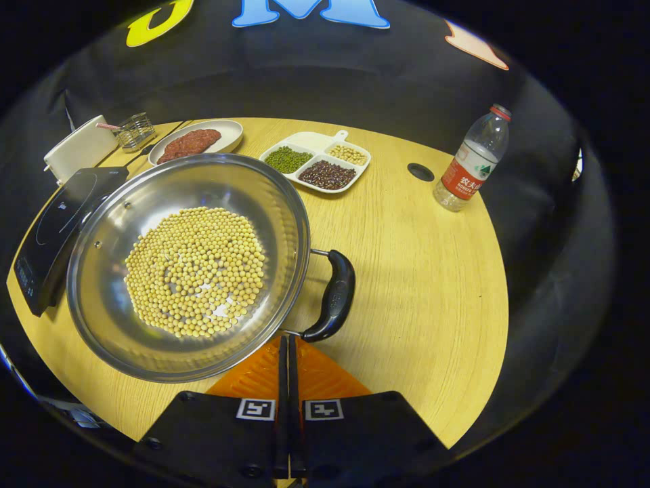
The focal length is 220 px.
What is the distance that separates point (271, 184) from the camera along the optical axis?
19.9 cm

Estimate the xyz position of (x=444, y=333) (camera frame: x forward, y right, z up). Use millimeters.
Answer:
(204, 143, -112)

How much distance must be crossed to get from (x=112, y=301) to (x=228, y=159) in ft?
0.770

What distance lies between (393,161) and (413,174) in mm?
48

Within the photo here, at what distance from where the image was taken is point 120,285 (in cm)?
16.4

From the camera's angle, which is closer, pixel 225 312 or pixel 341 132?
pixel 225 312

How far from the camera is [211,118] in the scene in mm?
460

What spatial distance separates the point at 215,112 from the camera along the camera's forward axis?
444 mm

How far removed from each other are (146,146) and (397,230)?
24.66 inches

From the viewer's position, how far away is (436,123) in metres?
0.392

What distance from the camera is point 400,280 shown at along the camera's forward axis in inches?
9.30

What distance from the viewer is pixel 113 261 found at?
170 millimetres

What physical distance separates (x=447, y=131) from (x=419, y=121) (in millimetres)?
75

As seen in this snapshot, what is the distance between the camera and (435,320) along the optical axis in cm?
21.2

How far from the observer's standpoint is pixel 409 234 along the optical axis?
27.5 cm

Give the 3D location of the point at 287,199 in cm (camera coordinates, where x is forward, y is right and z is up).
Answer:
(18.4, -3.2, 4.4)

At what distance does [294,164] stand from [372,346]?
298mm

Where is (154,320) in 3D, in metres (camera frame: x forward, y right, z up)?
(0.159, -0.173, -0.091)

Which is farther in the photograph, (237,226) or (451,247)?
(451,247)

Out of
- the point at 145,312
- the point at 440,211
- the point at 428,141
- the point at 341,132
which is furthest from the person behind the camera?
the point at 428,141

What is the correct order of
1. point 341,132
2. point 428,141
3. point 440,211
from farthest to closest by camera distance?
point 428,141 > point 341,132 > point 440,211

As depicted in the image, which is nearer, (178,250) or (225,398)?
(225,398)

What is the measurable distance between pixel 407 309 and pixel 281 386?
178mm
